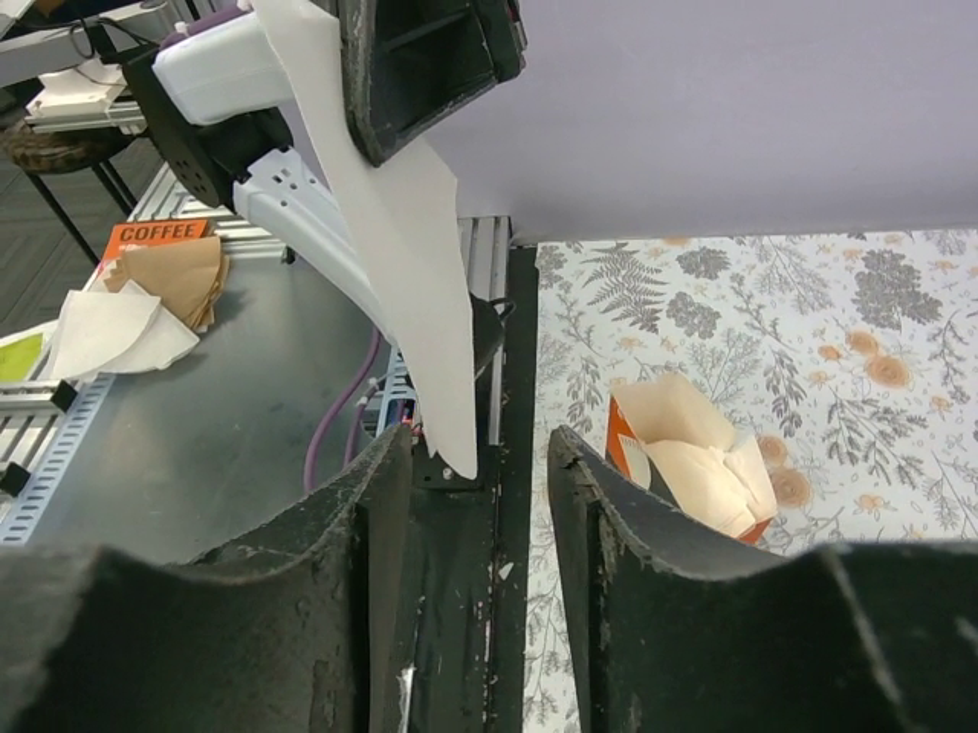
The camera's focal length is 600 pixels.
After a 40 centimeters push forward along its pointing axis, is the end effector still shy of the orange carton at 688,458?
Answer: nope
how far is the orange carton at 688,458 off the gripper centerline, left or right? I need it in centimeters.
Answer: right by 16.3 centimeters
